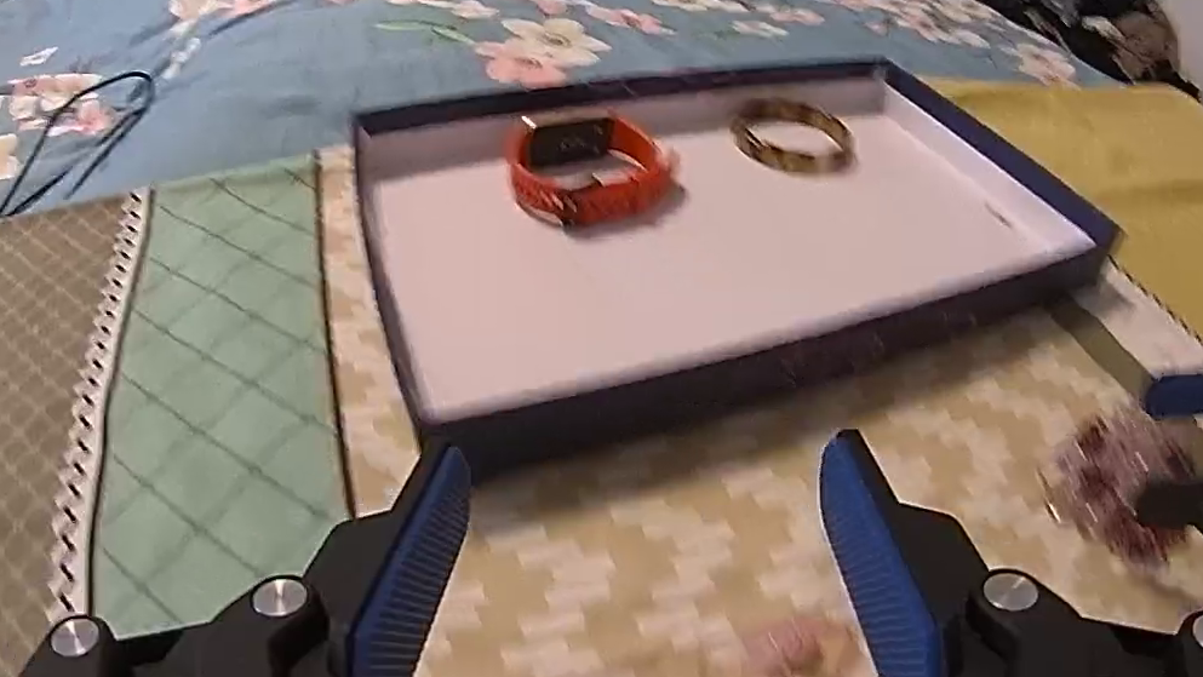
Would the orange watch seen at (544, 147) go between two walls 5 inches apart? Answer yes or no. yes
